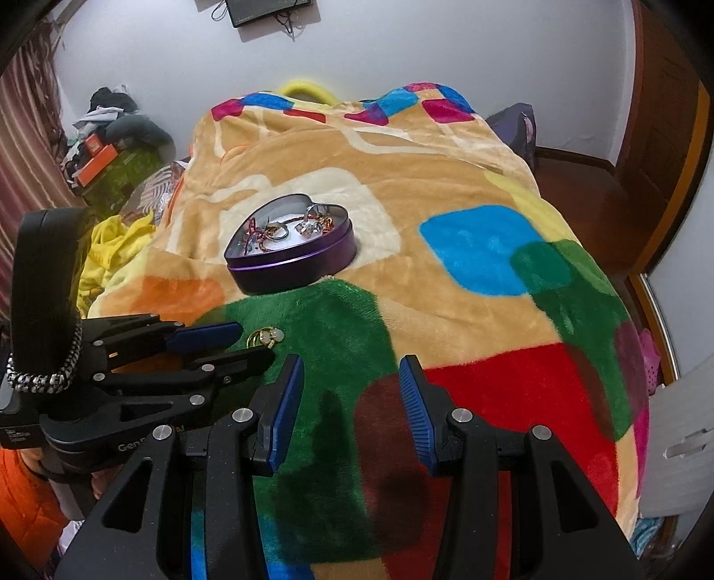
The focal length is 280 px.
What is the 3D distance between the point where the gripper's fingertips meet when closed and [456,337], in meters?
0.062

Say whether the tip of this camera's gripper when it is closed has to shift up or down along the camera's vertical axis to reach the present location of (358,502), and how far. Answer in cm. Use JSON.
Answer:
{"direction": "down", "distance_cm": 6.5}

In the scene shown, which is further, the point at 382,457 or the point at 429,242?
the point at 429,242

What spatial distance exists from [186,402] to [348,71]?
4.944 ft

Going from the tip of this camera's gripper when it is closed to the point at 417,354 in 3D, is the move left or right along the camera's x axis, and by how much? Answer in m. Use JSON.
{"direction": "right", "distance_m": 0.037}

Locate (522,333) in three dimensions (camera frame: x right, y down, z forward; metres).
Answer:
(0.103, 0.022, 0.137)

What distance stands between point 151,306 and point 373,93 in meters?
1.452

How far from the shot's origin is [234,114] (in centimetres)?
52.5

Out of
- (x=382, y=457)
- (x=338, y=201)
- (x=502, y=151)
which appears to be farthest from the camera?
(x=502, y=151)

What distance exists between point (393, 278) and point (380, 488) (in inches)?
5.19

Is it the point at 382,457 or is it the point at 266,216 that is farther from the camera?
the point at 266,216

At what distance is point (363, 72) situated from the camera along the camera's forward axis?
3.428 feet

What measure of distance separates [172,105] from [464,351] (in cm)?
189.9

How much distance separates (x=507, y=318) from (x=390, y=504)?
12.3cm

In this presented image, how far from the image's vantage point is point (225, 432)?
68mm

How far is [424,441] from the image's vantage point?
0.243 feet

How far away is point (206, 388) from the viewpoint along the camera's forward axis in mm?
115

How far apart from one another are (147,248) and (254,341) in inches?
7.16

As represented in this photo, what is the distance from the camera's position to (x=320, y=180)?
0.959 ft

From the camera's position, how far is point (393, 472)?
0.114 metres

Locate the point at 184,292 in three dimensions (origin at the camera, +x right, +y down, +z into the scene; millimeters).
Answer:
(-151, -3, 224)

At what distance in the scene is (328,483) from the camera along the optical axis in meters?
0.115

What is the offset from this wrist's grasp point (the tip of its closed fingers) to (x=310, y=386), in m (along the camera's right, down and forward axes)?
(-0.022, 0.016, 0.022)

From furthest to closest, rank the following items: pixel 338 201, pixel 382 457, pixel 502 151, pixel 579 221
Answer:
pixel 579 221 > pixel 502 151 > pixel 338 201 > pixel 382 457

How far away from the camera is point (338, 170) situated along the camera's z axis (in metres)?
0.294

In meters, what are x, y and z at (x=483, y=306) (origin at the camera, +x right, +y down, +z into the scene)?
(0.084, 0.007, 0.156)
